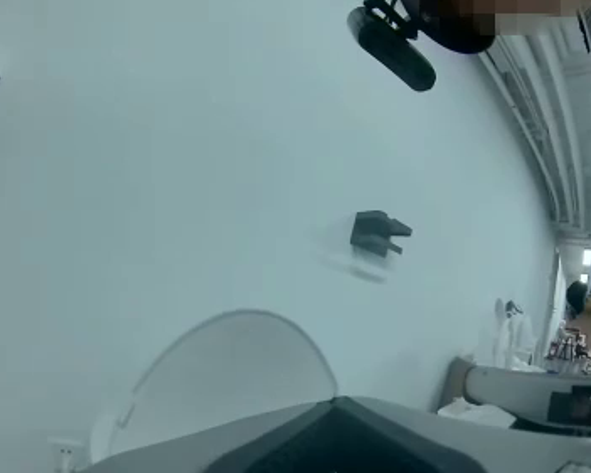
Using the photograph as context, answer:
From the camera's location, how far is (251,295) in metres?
0.577

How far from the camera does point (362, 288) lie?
0.750 m

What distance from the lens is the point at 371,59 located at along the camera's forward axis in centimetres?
79.0

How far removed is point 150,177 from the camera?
47.7 centimetres

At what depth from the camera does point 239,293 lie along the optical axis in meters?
0.563

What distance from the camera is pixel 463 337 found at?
1117mm

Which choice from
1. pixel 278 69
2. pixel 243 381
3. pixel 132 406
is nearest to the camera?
pixel 132 406

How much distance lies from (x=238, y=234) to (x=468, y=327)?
4.298 feet

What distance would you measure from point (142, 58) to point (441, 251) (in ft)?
3.858

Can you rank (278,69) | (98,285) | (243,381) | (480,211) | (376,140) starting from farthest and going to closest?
(480,211) > (376,140) > (278,69) > (98,285) > (243,381)

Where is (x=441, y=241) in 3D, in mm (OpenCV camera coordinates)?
(622, 12, 982)

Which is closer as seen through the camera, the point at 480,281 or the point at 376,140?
the point at 376,140

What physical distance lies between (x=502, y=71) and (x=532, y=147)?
31.41 inches

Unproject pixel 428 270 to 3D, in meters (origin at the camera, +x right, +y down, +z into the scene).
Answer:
(0.531, 0.128, 0.928)

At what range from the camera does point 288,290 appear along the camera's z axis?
2.046 ft

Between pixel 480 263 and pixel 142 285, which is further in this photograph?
pixel 480 263

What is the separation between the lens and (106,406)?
0.401m

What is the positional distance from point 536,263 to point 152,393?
334.8cm

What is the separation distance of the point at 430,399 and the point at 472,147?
1337 mm

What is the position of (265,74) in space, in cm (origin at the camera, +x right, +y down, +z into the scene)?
(-8.2, -41.0, 60.0)

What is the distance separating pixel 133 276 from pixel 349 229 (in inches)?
21.73

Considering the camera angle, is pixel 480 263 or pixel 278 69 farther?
pixel 480 263

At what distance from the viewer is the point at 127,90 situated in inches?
17.65
